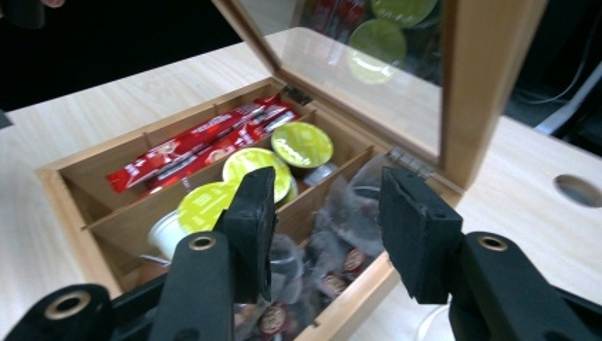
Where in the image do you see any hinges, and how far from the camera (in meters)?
(x=405, y=161), 0.250 m

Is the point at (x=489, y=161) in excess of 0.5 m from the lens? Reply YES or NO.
NO

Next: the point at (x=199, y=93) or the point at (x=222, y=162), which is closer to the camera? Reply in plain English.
Pretty sure it's the point at (x=222, y=162).

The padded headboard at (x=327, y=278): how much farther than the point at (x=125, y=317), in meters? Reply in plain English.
I don't see a padded headboard.

